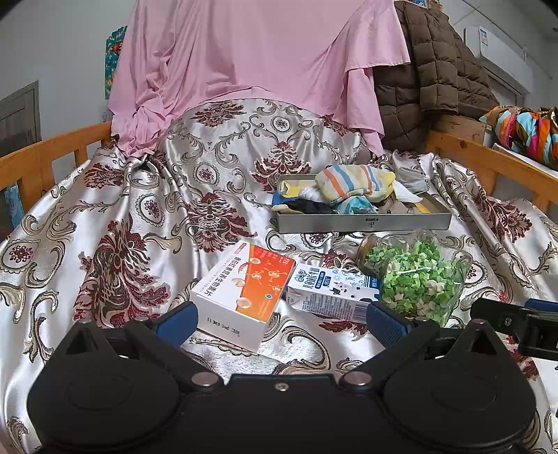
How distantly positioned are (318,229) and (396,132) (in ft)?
1.923

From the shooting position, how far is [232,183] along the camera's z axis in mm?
575

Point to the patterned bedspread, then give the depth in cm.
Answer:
[115,244], 24.5 cm

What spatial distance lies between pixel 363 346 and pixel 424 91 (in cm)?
80.6

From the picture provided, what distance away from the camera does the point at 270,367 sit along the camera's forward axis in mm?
202

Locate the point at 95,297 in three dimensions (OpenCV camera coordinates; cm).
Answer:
(-16.3, 4.8, 18.1)

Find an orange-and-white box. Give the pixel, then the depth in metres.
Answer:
(244, 290), 0.243 metres

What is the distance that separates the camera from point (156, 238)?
0.348 meters

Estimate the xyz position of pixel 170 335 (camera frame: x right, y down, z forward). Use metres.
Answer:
(-0.051, 0.042, 0.105)

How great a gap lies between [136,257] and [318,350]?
23.9 cm

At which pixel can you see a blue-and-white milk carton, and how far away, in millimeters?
(331, 292), 291 millimeters

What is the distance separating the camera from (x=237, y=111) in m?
0.695

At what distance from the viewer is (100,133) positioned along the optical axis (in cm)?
63.3

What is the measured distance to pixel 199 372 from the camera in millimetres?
62

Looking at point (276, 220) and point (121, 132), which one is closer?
point (276, 220)

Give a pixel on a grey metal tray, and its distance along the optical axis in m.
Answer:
(363,222), 0.437 m

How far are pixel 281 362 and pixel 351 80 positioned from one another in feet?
2.895

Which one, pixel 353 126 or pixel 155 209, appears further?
pixel 353 126

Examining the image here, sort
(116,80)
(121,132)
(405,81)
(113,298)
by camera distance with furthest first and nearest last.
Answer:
(116,80), (405,81), (121,132), (113,298)

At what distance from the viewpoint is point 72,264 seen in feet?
0.675

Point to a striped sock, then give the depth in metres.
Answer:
(352,182), 0.466 metres

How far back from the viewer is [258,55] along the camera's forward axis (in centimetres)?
87.4

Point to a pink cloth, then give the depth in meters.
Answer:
(258, 63), 0.887 meters
